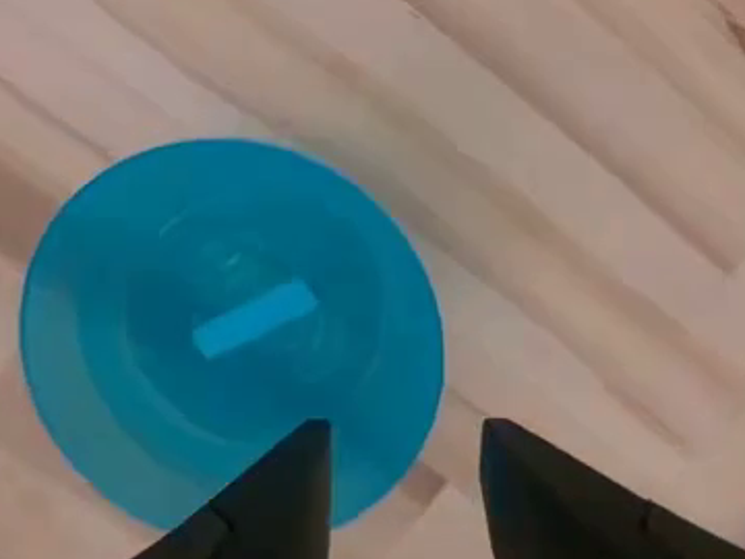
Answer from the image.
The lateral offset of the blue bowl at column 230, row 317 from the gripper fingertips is 52 mm left.
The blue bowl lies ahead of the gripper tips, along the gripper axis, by 117 mm.
